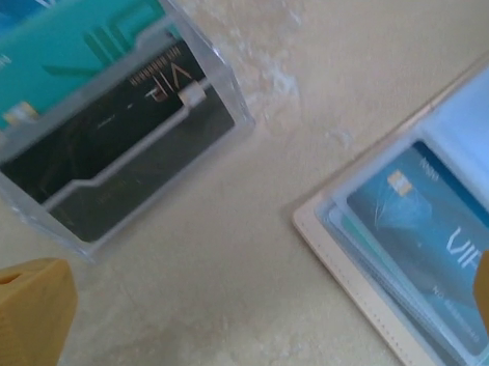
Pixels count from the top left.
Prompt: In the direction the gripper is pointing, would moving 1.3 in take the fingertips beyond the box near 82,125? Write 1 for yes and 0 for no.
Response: 0

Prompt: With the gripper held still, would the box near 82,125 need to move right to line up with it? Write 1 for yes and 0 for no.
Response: 1

